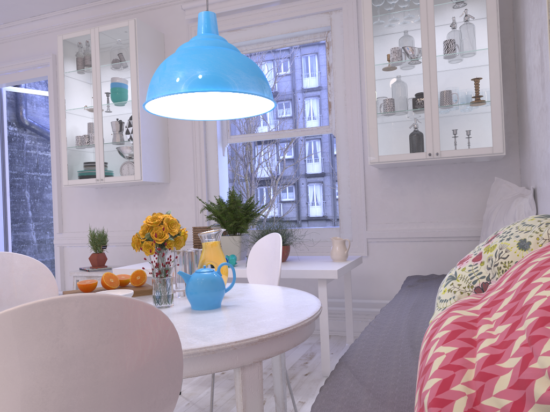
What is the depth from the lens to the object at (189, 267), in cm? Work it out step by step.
Opposite edges: (189, 248), (183, 297)
Actual span across the view ≈ 19.7 cm
Apparent span = √((189 − 183)² + (297 − 248)²) = 49 px
Focal length ≈ 480 px
Depth = focal length × actual span ÷ apparent span = 480 × 19.7 ÷ 49 = 193.0 cm
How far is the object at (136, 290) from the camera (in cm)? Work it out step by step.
Opposite edges: (62, 292), (152, 289)
Actual span across the view ≈ 37.9 cm
Apparent span = √((152 − 62)² + (292 − 289)²) = 90 px
Depth = focal length × actual span ÷ apparent span = 480 × 37.9 ÷ 90 = 202.1 cm
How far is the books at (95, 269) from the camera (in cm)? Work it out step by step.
Opposite edges: (79, 269), (112, 268)
Actual span across the view ≈ 26.9 cm
Apparent span = √((112 − 79)² + (269 − 268)²) = 33 px
Depth = focal length × actual span ÷ apparent span = 480 × 26.9 ÷ 33 = 391.3 cm
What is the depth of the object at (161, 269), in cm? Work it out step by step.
Opposite edges: (158, 244), (158, 307)
Actual span across the view ≈ 22.7 cm
Apparent span = 307 − 244 = 63 px
Depth = focal length × actual span ÷ apparent span = 480 × 22.7 ÷ 63 = 173.0 cm
